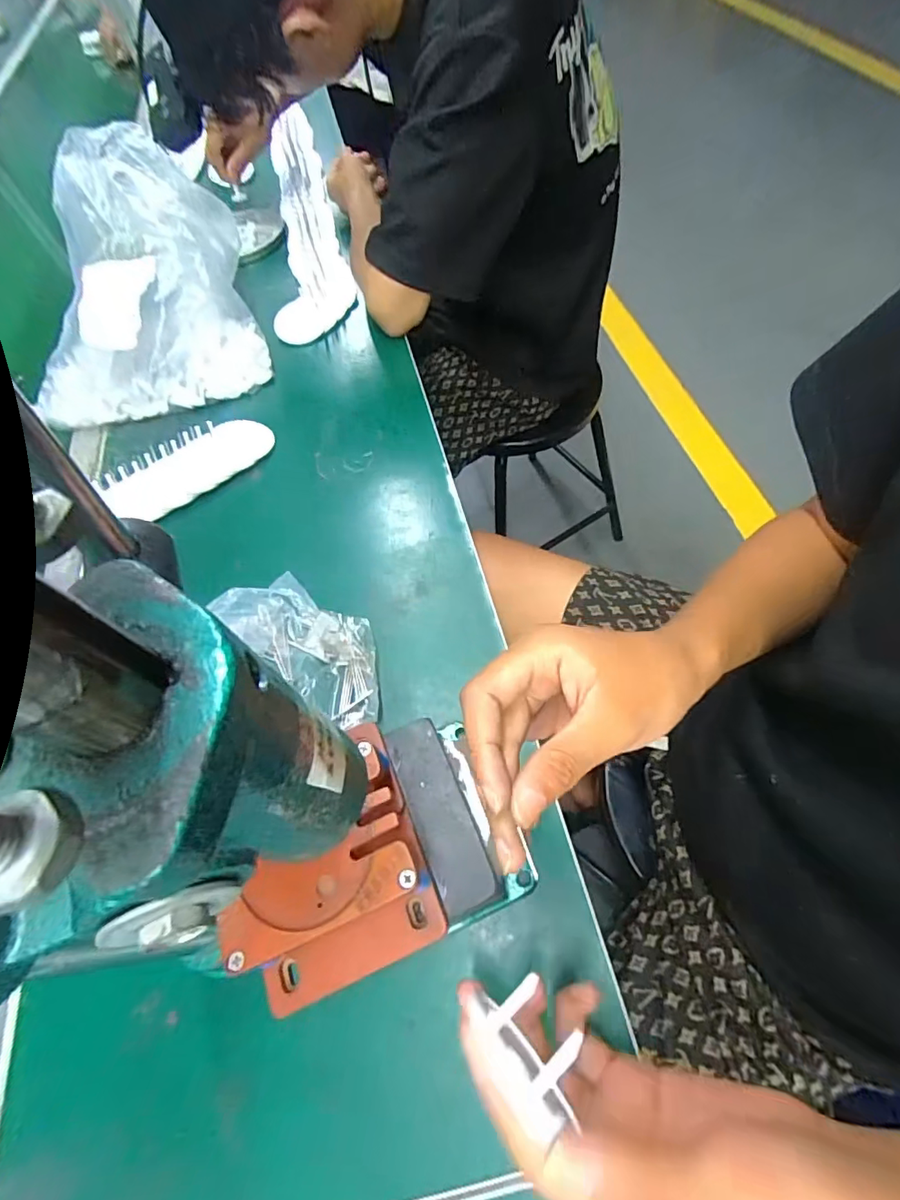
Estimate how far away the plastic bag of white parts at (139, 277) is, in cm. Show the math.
Edge pixels: (133, 122), (133, 422)
Actual span ≈ 32.9 cm
Apparent span = 422 - 122 = 300 px
Focal length ≈ 520 px
Distance = focal length * actual span / apparent span = 520 * 32.9 / 300 = 57.0 cm
